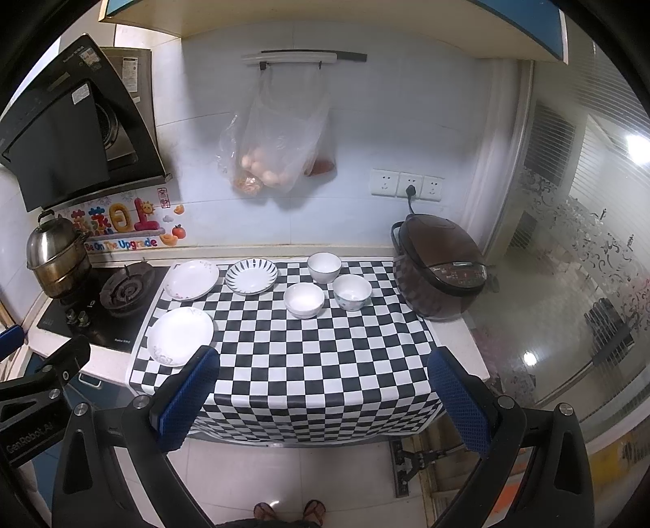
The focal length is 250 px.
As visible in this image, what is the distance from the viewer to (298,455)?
1.056m

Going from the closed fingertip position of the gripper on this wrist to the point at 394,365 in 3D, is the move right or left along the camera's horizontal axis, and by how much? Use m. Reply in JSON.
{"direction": "right", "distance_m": 0.185}

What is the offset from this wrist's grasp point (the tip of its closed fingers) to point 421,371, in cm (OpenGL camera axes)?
(25.8, -21.8, -48.4)

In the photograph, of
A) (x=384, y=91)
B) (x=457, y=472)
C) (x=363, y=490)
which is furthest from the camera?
(x=363, y=490)

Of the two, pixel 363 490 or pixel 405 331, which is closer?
pixel 405 331

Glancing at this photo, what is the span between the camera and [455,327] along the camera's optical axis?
0.728 metres

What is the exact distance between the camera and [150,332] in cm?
61.5

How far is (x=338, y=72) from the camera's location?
55.1cm

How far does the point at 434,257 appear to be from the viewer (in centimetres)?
64.8

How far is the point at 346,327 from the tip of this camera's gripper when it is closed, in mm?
606

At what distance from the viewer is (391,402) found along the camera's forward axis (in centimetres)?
56.2

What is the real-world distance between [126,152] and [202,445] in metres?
1.395

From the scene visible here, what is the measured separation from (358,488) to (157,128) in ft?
5.714

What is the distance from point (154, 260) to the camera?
904 mm

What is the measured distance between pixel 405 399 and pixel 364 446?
2.610 feet

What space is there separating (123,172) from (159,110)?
237mm

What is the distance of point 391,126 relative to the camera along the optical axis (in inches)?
26.48

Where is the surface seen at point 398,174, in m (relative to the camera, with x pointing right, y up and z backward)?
(0.251, 0.347, -0.786)

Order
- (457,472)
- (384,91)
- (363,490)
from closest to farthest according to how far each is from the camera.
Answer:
(384,91) → (457,472) → (363,490)

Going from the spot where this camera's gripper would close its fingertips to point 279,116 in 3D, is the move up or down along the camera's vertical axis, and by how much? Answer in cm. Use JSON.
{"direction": "up", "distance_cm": 47.9}

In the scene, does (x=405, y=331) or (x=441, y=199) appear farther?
(x=441, y=199)

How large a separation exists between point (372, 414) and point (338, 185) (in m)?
0.713

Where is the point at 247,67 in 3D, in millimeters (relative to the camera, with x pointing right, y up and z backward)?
(-224, 605, -515)

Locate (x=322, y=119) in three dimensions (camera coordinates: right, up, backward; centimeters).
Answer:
(-0.7, 41.9, -57.8)

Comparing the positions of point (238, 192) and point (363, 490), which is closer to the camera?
point (238, 192)

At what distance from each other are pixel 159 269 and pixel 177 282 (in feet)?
0.420

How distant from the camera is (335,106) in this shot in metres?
0.626
